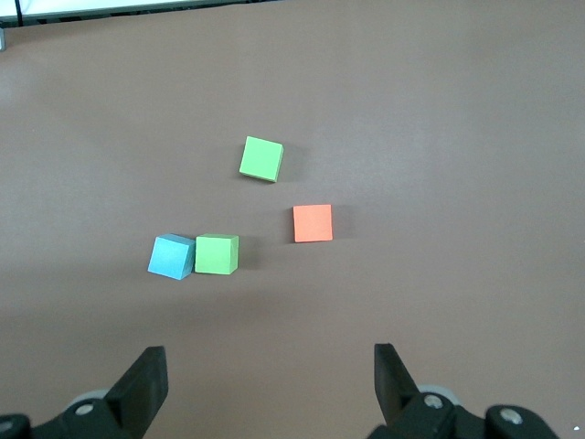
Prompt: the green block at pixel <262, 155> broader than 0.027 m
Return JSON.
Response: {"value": true}

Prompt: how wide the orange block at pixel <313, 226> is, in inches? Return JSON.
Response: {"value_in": 2.4}

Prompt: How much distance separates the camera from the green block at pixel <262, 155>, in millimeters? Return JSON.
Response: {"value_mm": 581}

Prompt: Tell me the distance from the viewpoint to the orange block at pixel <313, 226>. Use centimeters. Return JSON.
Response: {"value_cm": 58.6}

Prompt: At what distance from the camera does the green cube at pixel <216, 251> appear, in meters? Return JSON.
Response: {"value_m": 0.590}

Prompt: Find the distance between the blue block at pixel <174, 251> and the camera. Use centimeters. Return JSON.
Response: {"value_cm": 59.3}

